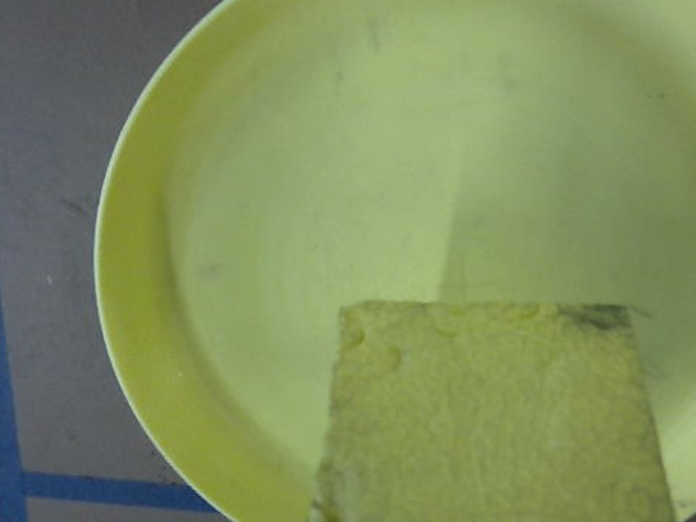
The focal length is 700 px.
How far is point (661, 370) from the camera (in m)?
0.203
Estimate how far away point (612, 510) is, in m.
0.123
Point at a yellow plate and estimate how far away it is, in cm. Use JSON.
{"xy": [466, 146], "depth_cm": 18.0}
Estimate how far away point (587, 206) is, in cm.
18.6
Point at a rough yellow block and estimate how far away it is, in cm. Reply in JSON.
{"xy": [492, 452], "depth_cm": 13.0}
